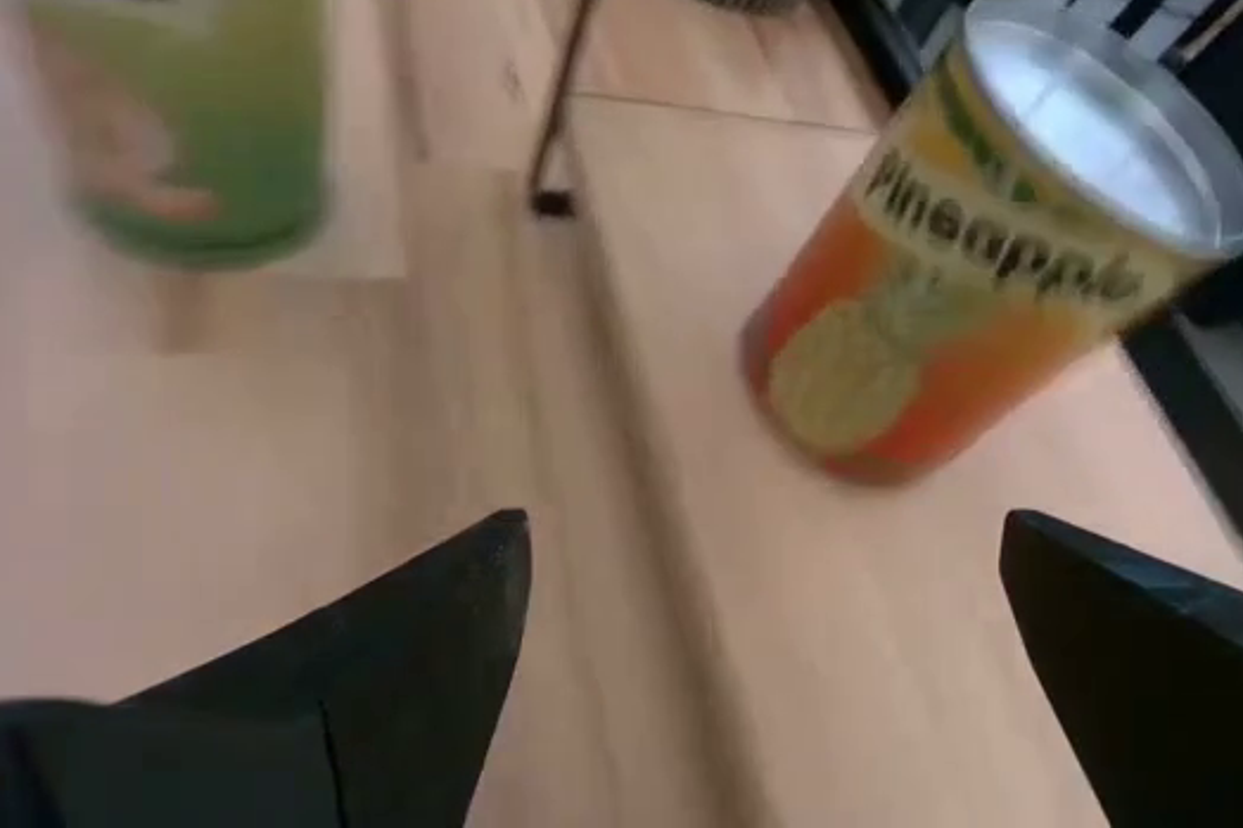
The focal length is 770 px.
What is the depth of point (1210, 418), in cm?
187.1
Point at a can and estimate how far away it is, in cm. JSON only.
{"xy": [1047, 198], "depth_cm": 13.3}
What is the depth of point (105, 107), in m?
0.172
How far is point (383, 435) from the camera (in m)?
0.211
